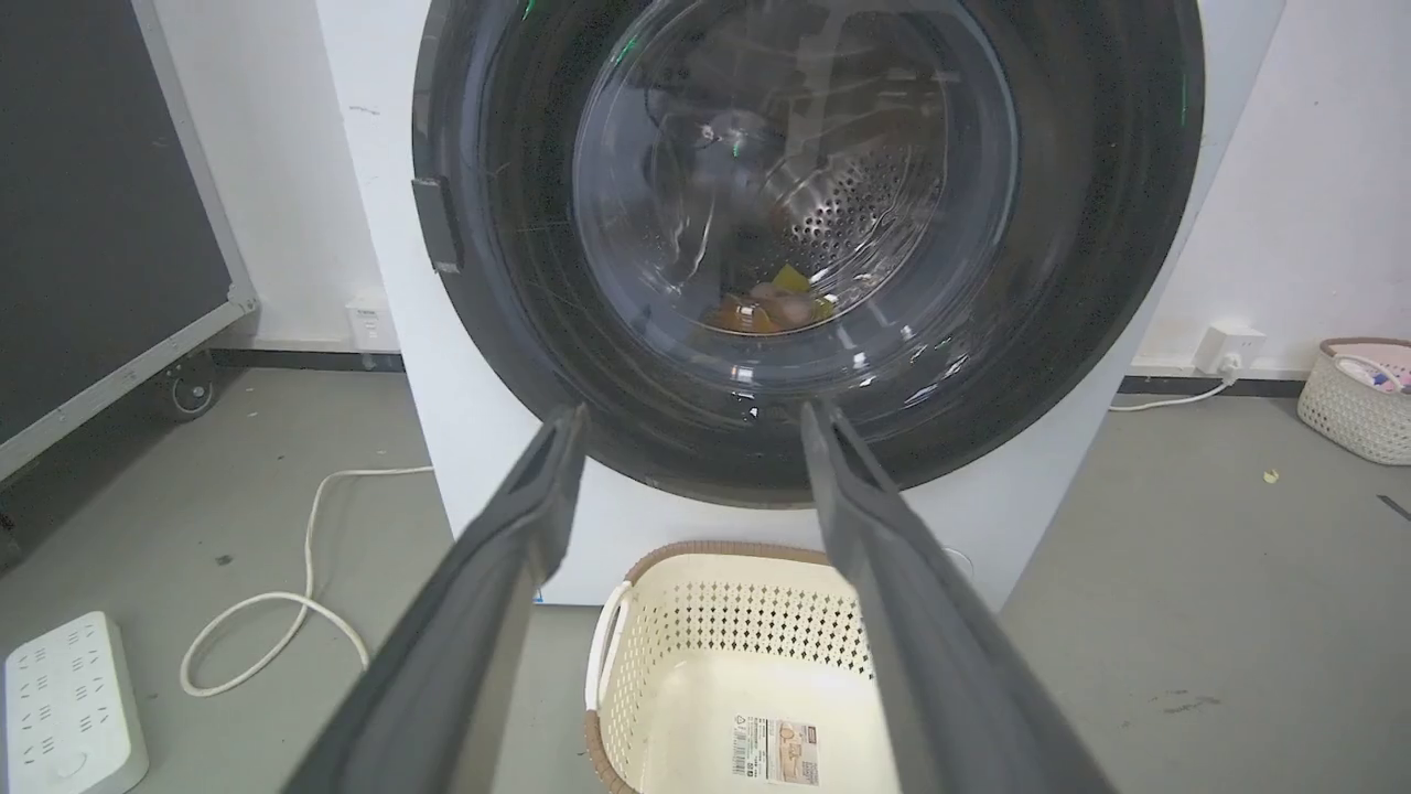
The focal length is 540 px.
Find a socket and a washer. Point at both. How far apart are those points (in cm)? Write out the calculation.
Socket: at (1231, 340), depth ≈ 99.6 cm
Washer: at (762, 202), depth ≈ 41.3 cm
Gap across the image ≈ 97.7 cm
Depth gap = 99.6 − 41.3 = 58.3 cm
Total distance = √(gap across the image² + depth gap²) = √(97.7² + 58.3²) = 113.8 cm
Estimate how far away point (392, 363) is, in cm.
107.9
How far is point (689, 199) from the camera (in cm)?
41.0
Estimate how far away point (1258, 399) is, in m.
1.067
